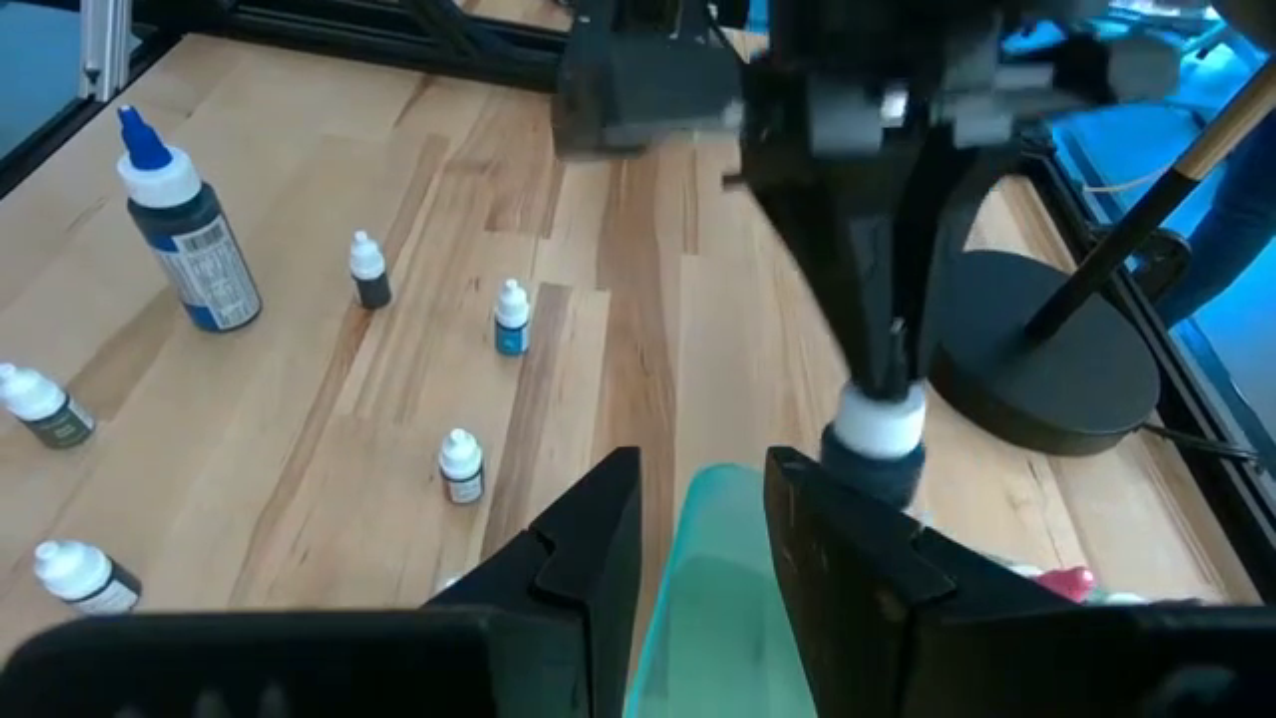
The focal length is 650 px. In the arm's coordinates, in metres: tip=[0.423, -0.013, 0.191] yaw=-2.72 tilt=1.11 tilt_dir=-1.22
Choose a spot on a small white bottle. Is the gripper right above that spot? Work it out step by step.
Small white bottle: pixel (459, 455)
Where the gripper would land: below the image
Offset right in the image ≈ -0.072 m
Offset up in the image ≈ 0.100 m
Image right, in the arm's axes = (cos(yaw), sin(yaw)) = (cos(-2.72), sin(-2.72)) = (-0.912, -0.409)
Image up, in the arm's axes = (-sin(yaw), cos(yaw)) = (0.409, -0.912)
Move = offset right × image right + offset up × image up = -0.072 × (-0.912, -0.409) + 0.100 × (0.409, -0.912) = (0.107, -0.062) m
New position = tip + move = (0.423, -0.013) + (0.107, -0.062) = (0.530, -0.075) m
Length of the move = √(0.107² + (-0.062)²) = 0.124 m
Lined up (within 0.02 m)? 0.124 ≥ 0.02, so no
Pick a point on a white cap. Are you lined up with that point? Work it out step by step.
White cap: pixel (32, 397)
Where the gripper would land: below the image
Offset right in the image ≈ -0.251 m
Offset up in the image ≈ 0.110 m
Image right, in the arm's axes = (cos(yaw), sin(yaw)) = (cos(-2.72), sin(-2.72)) = (-0.912, -0.409)
Image up, in the arm's axes = (-sin(yaw), cos(yaw)) = (0.409, -0.912)
Move = offset right × image right + offset up × image up = -0.251 × (-0.912, -0.409) + 0.110 × (0.409, -0.912) = (0.274, 0.002) m
New position = tip + move = (0.423, -0.013) + (0.274, 0.002) = (0.697, -0.011) m
Length of the move = √(0.274² + 0.002²) = 0.274 m
Lined up (within 0.02 m)? 0.274 ≥ 0.02, so no
